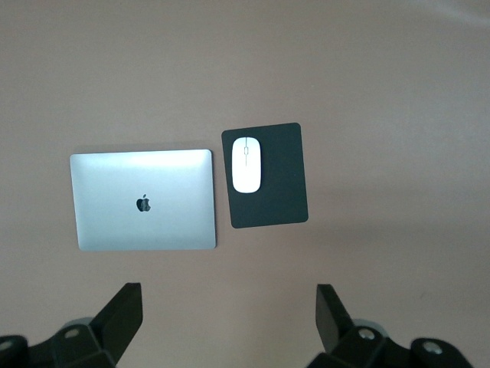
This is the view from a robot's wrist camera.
> From the viewpoint of someone looking out from the camera, is the laptop on their right or left?
left
> Could the robot's hand less easily wrap fully around the mouse than around the laptop?
no
> With image x growing to the right, if the target is the laptop and the gripper is at the mouse, is the error (target x minus gripper x) positive or negative?
negative
> If a lid made to fit the mouse were put over the laptop, would it be too small?
yes
